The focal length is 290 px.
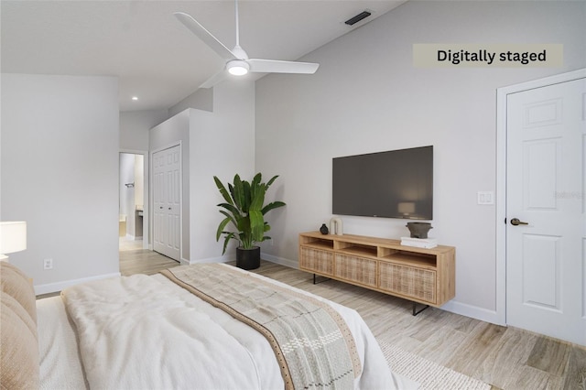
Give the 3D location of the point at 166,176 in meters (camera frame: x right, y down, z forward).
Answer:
(-2.30, -0.34, 5.30)

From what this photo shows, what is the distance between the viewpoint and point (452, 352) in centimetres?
212

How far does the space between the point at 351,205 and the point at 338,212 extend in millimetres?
236

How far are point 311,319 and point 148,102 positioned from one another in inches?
212

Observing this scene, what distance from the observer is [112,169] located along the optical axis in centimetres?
378

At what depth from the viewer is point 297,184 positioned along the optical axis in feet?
14.6

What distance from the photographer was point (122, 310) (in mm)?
1358

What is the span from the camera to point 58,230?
345 cm

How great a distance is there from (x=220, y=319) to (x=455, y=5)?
3.35 meters

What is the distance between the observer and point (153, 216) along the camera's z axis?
5875mm

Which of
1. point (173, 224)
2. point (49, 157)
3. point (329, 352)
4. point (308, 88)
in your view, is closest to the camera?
point (329, 352)

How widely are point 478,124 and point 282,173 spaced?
109 inches

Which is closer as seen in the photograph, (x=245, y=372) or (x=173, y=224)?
(x=245, y=372)

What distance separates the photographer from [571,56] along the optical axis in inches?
87.3

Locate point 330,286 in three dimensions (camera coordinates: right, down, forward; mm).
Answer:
(462, 1107, 3559)

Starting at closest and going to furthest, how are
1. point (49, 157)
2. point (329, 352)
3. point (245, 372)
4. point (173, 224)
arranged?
point (245, 372) < point (329, 352) < point (49, 157) < point (173, 224)

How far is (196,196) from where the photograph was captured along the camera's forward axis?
4621mm

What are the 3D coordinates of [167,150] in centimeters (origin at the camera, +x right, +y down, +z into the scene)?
(-228, -80, 530)

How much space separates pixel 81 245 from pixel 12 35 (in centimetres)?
228

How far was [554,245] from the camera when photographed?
229cm

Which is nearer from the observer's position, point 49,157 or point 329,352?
point 329,352

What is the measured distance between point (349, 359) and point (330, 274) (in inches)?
83.1
